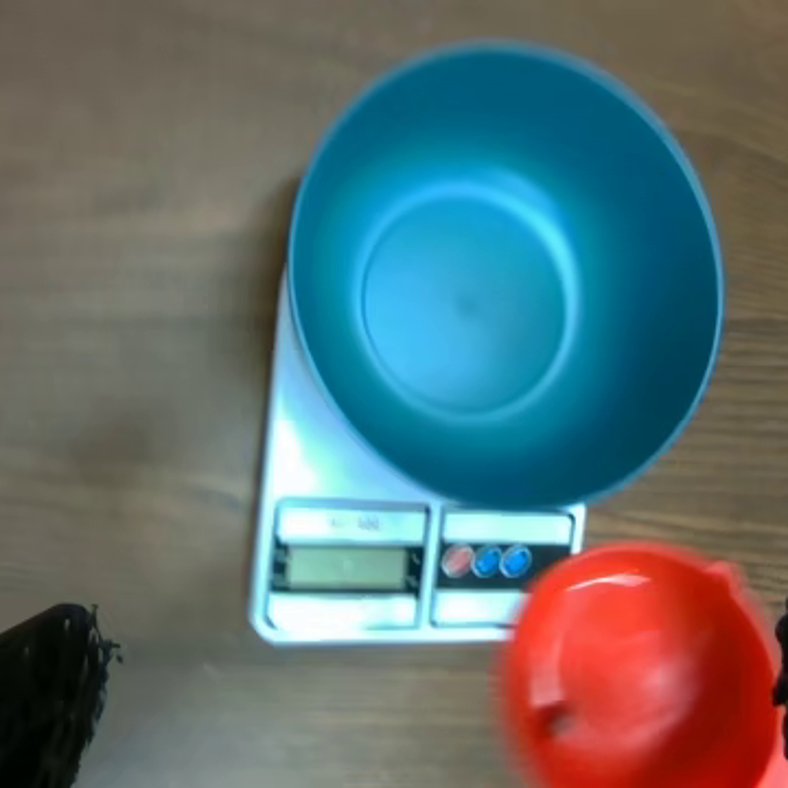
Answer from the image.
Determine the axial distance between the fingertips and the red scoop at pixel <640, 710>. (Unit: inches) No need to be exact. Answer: 2 in
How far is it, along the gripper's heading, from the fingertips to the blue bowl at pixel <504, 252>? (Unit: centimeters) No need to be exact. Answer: 24 cm
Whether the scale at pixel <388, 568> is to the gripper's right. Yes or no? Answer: No
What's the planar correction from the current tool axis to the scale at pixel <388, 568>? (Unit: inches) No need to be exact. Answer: 1 in left, then 5 in down
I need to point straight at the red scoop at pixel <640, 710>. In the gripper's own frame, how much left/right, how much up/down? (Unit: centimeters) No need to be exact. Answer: 4 cm right, then 7 cm down
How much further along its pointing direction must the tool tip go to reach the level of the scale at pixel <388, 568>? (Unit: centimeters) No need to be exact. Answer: 18 cm
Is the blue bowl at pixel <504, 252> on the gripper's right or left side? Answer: Right
